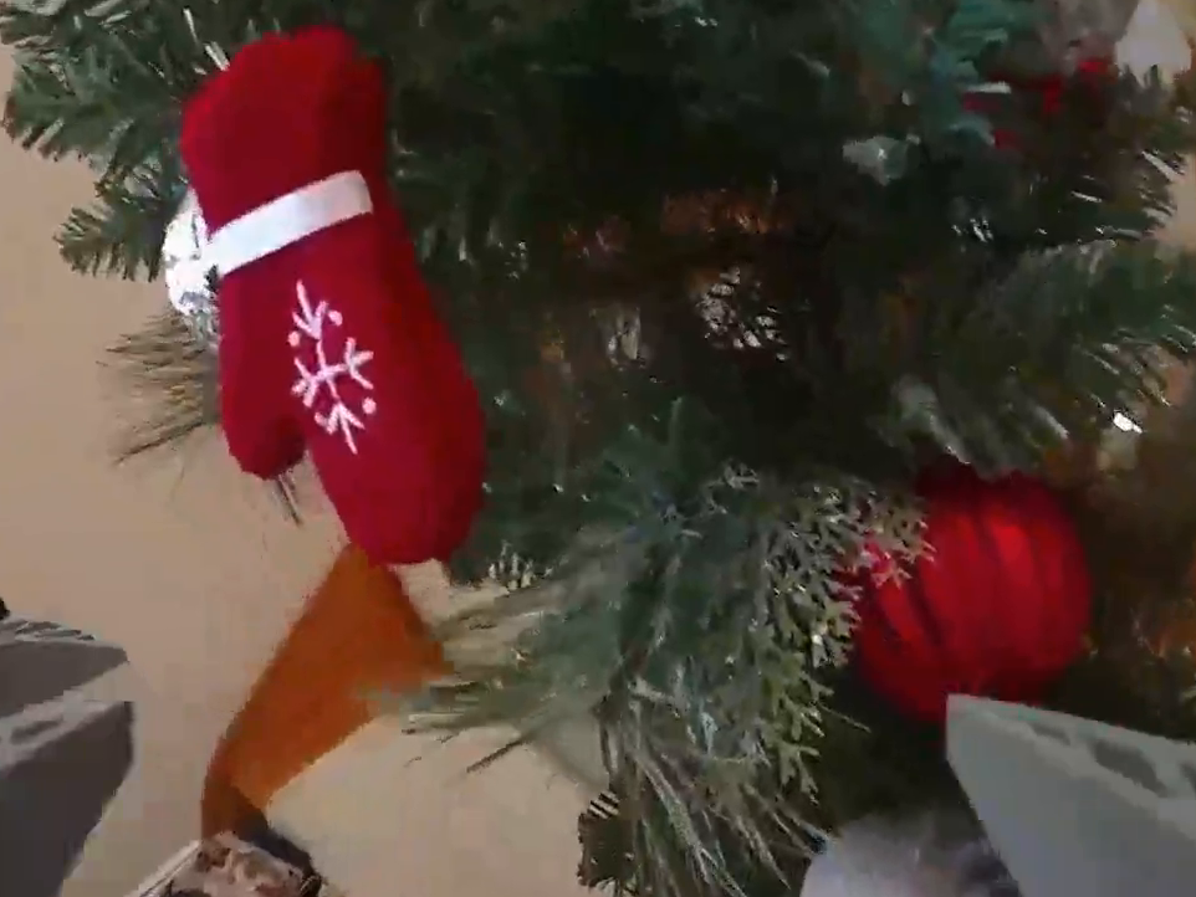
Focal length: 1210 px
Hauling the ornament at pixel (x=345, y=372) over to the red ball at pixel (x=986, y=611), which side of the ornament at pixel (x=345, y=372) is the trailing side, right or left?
left
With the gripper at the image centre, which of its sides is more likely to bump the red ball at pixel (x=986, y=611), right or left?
right
